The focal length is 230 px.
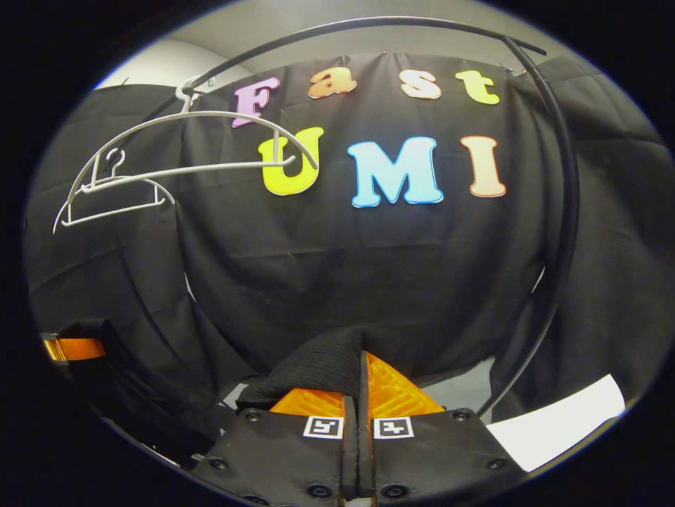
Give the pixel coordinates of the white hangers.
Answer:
(186, 155)

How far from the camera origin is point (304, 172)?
2.699 ft

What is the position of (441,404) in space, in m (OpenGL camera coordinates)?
(0.496, -0.855, -0.783)

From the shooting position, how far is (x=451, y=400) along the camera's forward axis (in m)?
0.79

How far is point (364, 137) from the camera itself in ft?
2.51

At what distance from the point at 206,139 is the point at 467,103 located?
127.5cm

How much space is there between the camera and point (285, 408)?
7.2cm

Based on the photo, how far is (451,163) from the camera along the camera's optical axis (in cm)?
70.7

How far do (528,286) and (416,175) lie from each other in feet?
2.46

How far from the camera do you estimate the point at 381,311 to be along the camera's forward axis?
86.1 cm

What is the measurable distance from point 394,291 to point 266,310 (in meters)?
0.56

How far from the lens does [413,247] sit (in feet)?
2.60

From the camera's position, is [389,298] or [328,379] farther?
[389,298]

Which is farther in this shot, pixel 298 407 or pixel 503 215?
pixel 503 215

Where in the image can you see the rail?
(570, 176)

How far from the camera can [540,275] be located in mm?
680

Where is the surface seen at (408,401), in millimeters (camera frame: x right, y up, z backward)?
(30, -74, -75)

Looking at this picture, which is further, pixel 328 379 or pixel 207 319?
pixel 207 319

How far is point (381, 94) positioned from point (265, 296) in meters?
1.11
